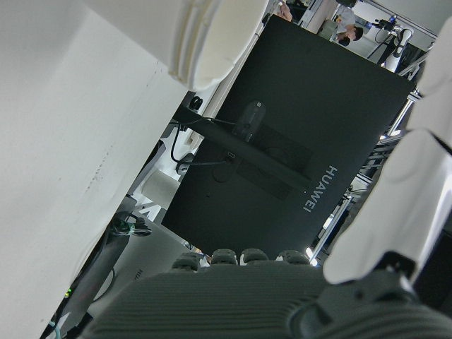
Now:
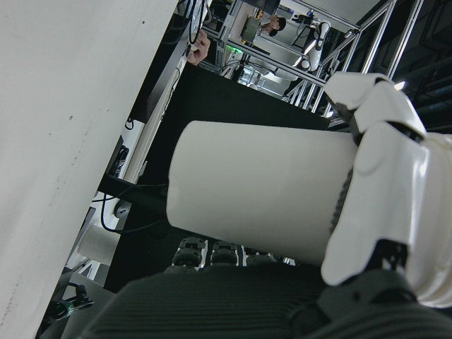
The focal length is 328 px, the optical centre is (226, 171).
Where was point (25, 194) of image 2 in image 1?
[135, 53]
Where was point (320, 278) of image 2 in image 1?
on the gripper
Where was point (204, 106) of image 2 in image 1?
[285, 57]
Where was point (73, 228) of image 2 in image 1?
[154, 132]
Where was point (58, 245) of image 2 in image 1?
[141, 139]
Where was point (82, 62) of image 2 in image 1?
out of view
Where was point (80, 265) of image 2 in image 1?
[140, 206]
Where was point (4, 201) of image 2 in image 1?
[121, 45]
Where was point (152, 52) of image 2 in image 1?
out of view
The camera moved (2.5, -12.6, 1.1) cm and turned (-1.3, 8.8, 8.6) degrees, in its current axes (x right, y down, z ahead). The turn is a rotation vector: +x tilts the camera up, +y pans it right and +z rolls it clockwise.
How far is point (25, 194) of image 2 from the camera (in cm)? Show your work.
Same point in image 1: (135, 53)
Lens distortion: small
Without the rotation = (135, 53) rotated by (1.3, -8.8, -8.6) degrees = (58, 57)
Disparity in y = 57 - 194 = -137 px
Pixels from centre = 57 - 171 = -114 px
Depth = (focal length · move down - pixels from centre · move ahead) / disparity = (328 · (-12.6) - (-114) · 1.1) / (-137) = (-4132.8 - (-125.4)) / (-137) = -4007.4 / (-137) = 29.3 cm
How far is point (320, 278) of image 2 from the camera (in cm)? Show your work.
Same point in image 1: it moves with the camera, so can't triangulate
Estimated depth ≈ 10.1 cm
